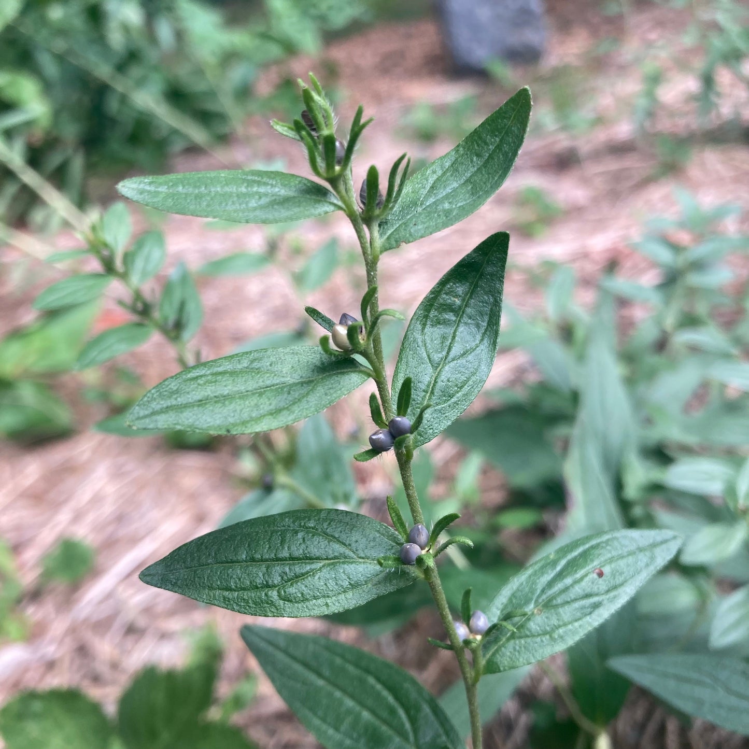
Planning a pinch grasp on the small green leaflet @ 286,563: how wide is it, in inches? About 0.6 in
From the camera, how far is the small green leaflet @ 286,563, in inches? About 5.4 in
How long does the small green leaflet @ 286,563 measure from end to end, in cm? About 4.2 cm
